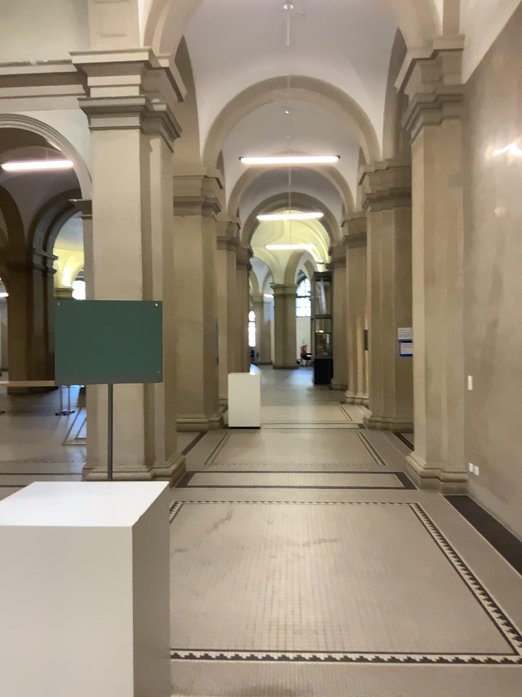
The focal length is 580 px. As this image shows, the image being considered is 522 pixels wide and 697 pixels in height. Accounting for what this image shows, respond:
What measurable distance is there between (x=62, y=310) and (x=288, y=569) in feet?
7.94

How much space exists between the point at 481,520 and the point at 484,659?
86.9 inches

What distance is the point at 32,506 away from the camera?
2.12m

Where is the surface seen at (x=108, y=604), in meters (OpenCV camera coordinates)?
(-0.51, 0.89, 1.96)

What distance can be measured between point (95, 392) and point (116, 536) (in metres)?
0.95

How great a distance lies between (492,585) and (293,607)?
51.7 inches

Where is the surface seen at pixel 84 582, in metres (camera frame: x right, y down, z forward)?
(-0.59, 0.82, 1.96)

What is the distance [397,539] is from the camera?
455 cm

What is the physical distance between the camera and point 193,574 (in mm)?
3920

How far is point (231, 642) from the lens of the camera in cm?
306

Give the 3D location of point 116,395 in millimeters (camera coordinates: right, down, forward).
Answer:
(-696, 262, 2818)

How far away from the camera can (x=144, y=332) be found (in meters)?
2.84

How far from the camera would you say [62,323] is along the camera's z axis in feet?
9.03

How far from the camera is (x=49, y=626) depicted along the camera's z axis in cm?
197

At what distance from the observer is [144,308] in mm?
2871

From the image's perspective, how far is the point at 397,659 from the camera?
287cm
